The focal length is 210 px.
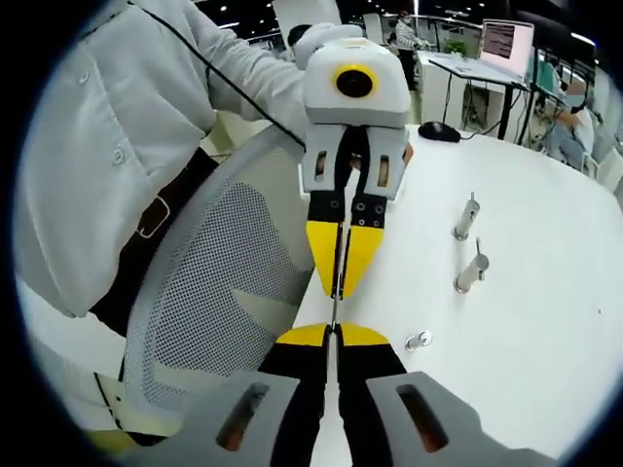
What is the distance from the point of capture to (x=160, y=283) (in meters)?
0.158

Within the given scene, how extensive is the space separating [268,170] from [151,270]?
19.8 cm

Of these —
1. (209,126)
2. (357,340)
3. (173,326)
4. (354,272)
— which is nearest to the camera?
(357,340)

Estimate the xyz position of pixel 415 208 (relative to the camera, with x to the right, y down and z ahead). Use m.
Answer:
(0.145, -0.041, 0.305)

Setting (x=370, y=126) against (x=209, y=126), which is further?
(x=209, y=126)

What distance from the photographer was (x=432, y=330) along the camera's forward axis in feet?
0.646

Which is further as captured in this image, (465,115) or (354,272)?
(465,115)

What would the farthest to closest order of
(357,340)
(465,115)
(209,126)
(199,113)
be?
(465,115)
(209,126)
(199,113)
(357,340)

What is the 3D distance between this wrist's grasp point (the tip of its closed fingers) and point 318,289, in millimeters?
139

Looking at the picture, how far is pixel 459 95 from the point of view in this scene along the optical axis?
3.836ft

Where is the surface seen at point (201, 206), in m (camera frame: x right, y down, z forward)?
(-0.144, -0.032, 0.209)

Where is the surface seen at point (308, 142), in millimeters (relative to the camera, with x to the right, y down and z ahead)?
(-13, -71, 147)

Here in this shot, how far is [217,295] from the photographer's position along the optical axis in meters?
0.210

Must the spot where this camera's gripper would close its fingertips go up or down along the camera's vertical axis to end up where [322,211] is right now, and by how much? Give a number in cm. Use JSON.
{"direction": "up", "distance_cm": 7.6}

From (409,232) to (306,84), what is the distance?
0.788ft

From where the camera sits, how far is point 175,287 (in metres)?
0.172

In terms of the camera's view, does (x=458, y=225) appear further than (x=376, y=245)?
Yes

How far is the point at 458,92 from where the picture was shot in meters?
1.157

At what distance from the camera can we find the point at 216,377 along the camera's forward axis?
0.170 meters

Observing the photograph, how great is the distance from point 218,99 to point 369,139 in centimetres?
25.6

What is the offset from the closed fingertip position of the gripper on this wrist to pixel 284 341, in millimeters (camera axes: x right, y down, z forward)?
(-22, -13, -43)

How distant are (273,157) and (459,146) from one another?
0.421 meters

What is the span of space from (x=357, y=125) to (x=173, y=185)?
191mm

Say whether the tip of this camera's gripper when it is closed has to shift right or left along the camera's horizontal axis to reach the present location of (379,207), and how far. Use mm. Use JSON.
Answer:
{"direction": "right", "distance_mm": 31}

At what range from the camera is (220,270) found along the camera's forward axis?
0.219 metres

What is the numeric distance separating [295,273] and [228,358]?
0.160 meters

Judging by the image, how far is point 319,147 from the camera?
0.475ft
